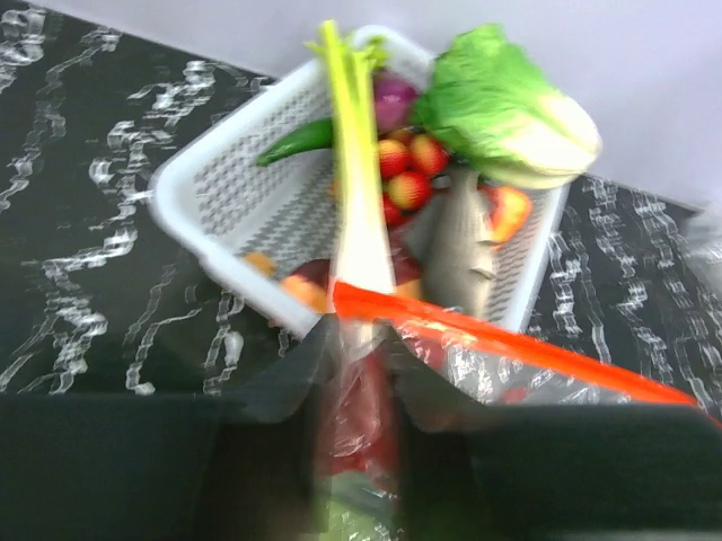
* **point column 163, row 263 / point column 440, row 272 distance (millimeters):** 226
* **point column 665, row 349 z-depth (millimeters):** 538
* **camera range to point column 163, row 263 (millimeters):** 360
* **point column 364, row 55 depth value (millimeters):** 425
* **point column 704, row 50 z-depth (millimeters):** 500
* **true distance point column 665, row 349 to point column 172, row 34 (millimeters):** 686
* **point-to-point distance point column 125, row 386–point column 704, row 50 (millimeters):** 665
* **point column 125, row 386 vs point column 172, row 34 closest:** point column 125, row 386
